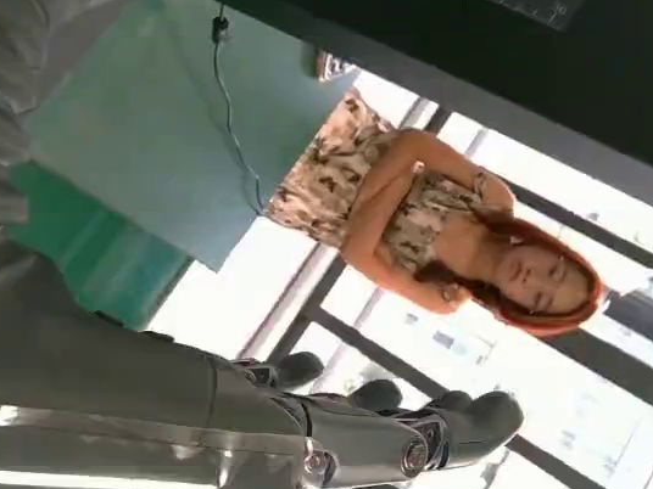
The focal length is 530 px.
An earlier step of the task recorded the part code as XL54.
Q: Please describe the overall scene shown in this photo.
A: The photo presents a tilted view of an indoor space with large, bright windows. A person with folded arms is near a pale green surface with a dark cable on it, and grey mechanical fingers extend across the lower part of the view.
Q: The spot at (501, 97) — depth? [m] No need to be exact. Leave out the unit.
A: 0.26
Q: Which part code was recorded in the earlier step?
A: The recorded part code was XL54.
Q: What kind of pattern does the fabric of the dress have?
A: Dark motifs on a light background
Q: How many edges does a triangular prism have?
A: Nine edges
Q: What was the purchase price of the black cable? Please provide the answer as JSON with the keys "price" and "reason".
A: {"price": null, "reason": "The price cannot be determined from the photo."}
